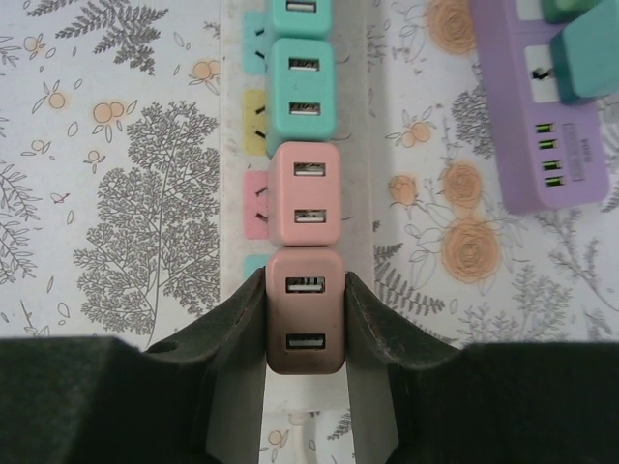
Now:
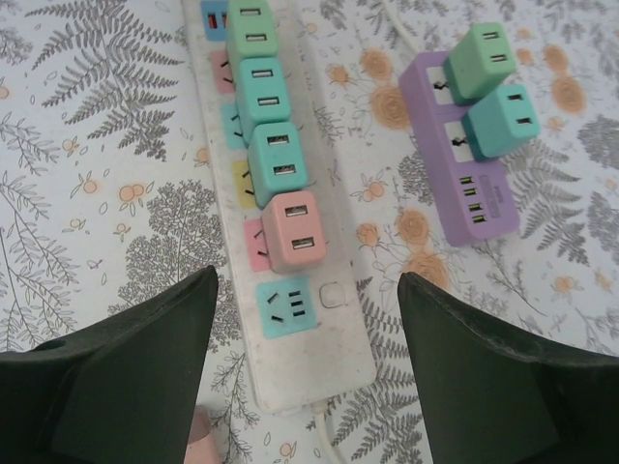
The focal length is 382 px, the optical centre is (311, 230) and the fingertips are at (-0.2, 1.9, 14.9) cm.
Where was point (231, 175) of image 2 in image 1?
[241, 107]
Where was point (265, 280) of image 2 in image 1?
[259, 252]
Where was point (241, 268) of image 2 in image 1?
[231, 231]
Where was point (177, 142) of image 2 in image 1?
[169, 51]
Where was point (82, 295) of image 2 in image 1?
[43, 234]
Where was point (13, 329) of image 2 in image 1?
out of view
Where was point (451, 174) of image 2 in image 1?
[524, 118]
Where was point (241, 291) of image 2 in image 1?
[226, 260]
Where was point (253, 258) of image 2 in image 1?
[250, 221]
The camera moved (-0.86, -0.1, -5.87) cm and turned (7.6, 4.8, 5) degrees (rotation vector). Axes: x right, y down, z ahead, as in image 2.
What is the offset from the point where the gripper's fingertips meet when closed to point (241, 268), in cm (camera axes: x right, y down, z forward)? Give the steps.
In image 1: (231, 231)
Lens distortion: small
Corrected for the turn = (231, 231) rotated by (-7.6, -4.8, -5) degrees = (199, 291)
Disparity in x = 199 - 241 = -42 px
Pixels from centre = 199 - 311 = -112 px
Depth = (focal length * move right - pixels from centre * move ahead) / disparity = (382 * (-0.86) - (-112) * (-5.87)) / (-42) = (-328.52 - 657.44) / (-42) = -985.96 / (-42) = 23.5 cm
Right of the camera = (x - centre x) * depth / focal length = (241 - 311) * 23.5 / 382 = -4.3 cm
Down from the camera = (y - centre y) * depth / focal length = (268 - 230) * 23.5 / 382 = 2.3 cm
Offset = (right, down, depth) - fingertips = (-4.3, 2.3, 23.5) - (-0.2, 1.9, 14.9) = (-4.1, 0.4, 8.6) cm
Between the fingers? no
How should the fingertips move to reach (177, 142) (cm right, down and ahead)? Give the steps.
In image 1: (169, 51)
Lens distortion: small
Corrected for the turn = (169, 51) rotated by (-7.6, -4.8, -5) degrees = (127, 118)
Disparity in x = 127 - 177 = -50 px
Pixels from centre = 127 - 311 = -184 px
Depth = (focal length * move right - pixels from centre * move ahead) / disparity = (382 * (-0.86) - (-184) * (-5.87)) / (-50) = (-328.52 - 1080.08) / (-50) = -1408.6 / (-50) = 28.2 cm
Right of the camera = (x - centre x) * depth / focal length = (177 - 311) * 28.2 / 382 = -9.9 cm
Down from the camera = (y - centre y) * depth / focal length = (142 - 230) * 28.2 / 382 = -6.5 cm
Offset = (right, down, depth) - fingertips = (-9.9, -6.5, 28.2) - (-0.2, 1.9, 14.9) = (-9.7, -8.4, 13.3) cm
Between the fingers? no
